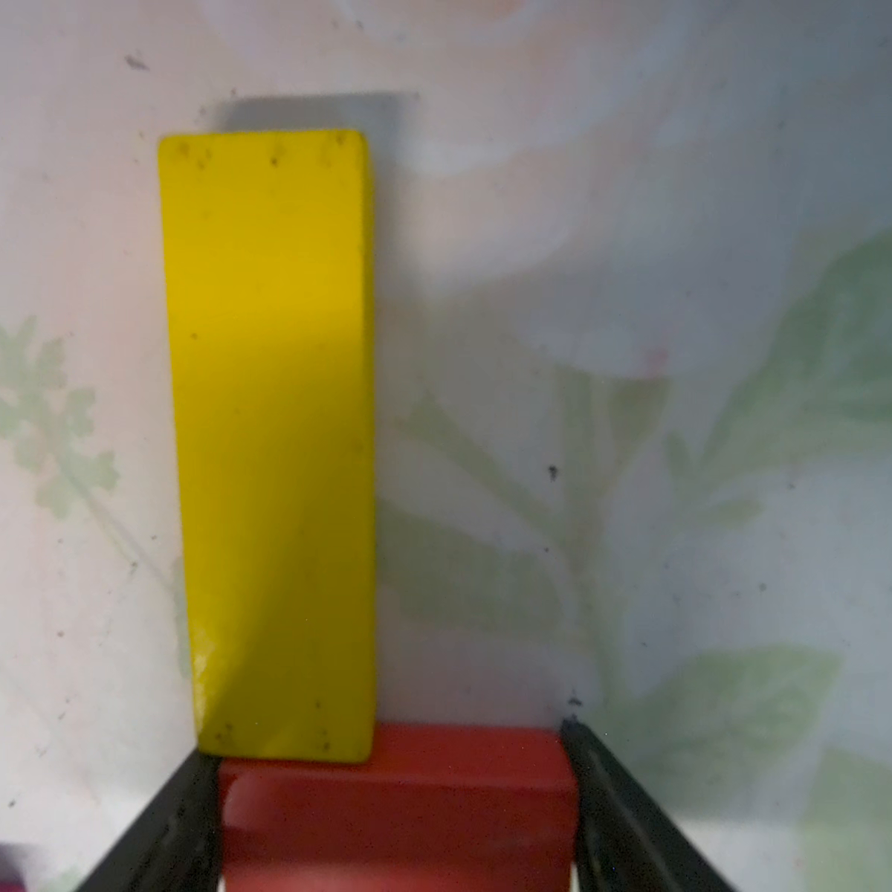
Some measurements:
Could you estimate how far the red block at pixel 457,812 is from the fingertips of the gripper, in cm? A rough figure will do.
=> Approximately 2 cm.
Advance the TCP 3 cm along its approach direction: would it remain short of the yellow block at pixel 264,196? Answer yes or no.
=> No.
If you want to line up with the yellow block at pixel 264,196, is it a left or a right move?
=> Left.
